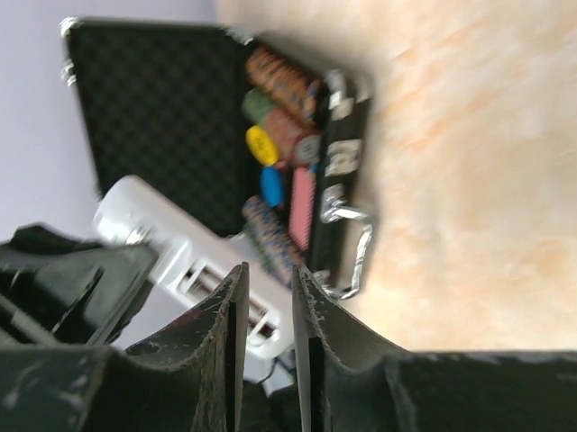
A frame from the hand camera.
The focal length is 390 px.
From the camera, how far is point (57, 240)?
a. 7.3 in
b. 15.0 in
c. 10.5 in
c. 10.5 in

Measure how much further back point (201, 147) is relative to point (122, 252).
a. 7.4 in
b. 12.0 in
b. 12.0 in

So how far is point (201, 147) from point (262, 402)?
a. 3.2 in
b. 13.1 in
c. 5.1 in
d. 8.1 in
b. 13.1 in

